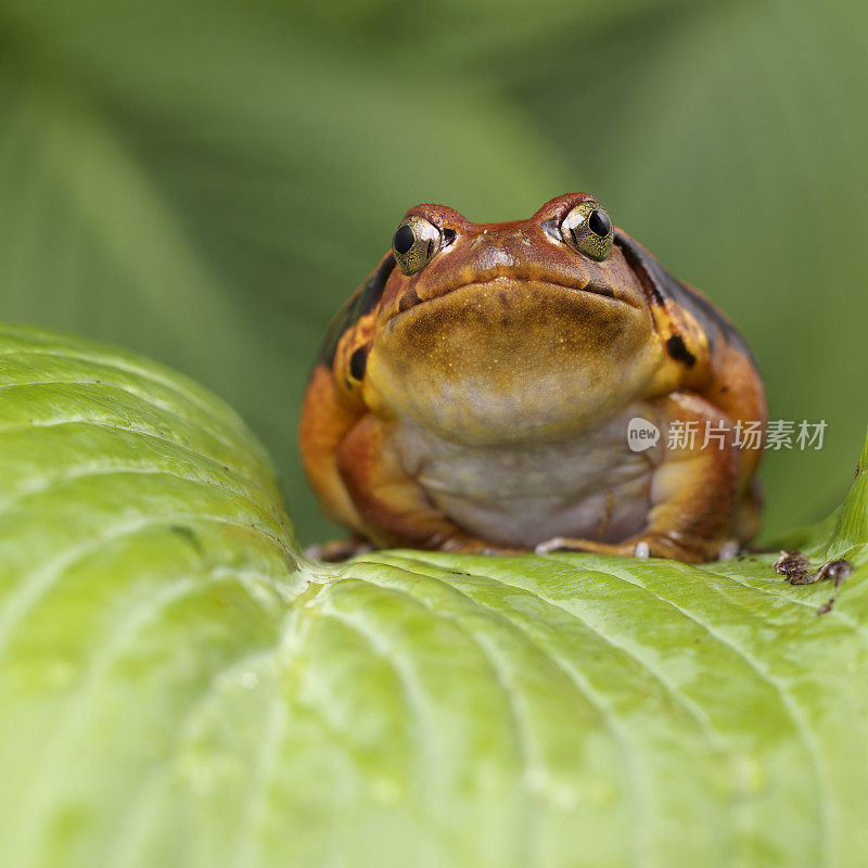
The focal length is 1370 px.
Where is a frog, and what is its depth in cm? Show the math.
Location: (533, 398)
Endpoints: (311, 372), (764, 424)
Size in pixels = √((764 - 311)² + (424 - 372)²) = 456 px
True size ≈ 5.1 cm
Depth = focal length × true size / size in pixels = 1370 × 5.1 / 456 = 15.3 cm
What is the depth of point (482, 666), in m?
0.10
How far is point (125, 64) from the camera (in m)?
0.21
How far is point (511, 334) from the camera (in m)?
0.14
